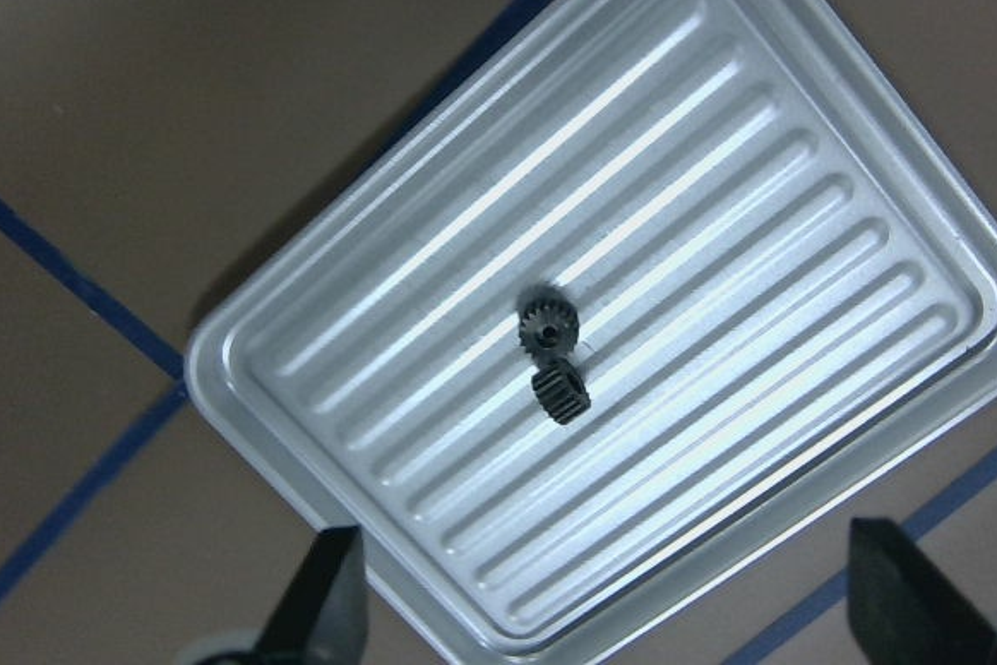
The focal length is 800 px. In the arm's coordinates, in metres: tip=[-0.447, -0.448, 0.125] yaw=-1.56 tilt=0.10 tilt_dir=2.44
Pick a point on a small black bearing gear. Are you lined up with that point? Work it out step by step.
Small black bearing gear: at (561, 389)
Where the gripper would land: (600, 343)
Offset right in the image ≈ -0.014 m
Offset up in the image ≈ -0.012 m
Image right, in the arm's axes = (cos(yaw), sin(yaw)) = (cos(-1.56), sin(-1.56)) = (0.011, -1.000)
Image up, in the arm's axes = (-sin(yaw), cos(yaw)) = (1.000, 0.011)
Move = offset right × image right + offset up × image up = -0.014 × (0.011, -1.000) + (-0.012) × (1.000, 0.011) = (-0.012, 0.014) m
Goal = tip + move = (-0.447, -0.448) + (-0.012, 0.014) = (-0.459, -0.434) m
Distance to move = √((-0.012)² + 0.014²) = 0.018 m
Lined up (within 0.02 m)? 0.018 < 0.02, so yes
